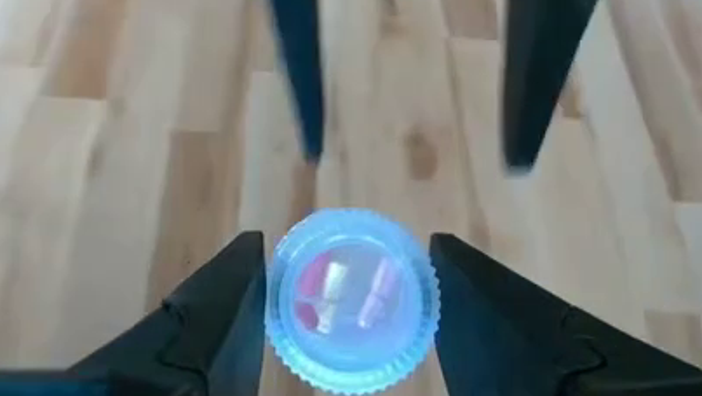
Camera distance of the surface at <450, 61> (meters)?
0.390
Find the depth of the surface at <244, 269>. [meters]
0.086
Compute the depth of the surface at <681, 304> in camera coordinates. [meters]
0.336
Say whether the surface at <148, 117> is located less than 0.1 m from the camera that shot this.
no
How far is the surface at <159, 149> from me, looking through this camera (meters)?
0.325
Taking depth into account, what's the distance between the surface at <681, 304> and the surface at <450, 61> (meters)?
0.201
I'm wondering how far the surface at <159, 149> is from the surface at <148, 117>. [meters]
0.023
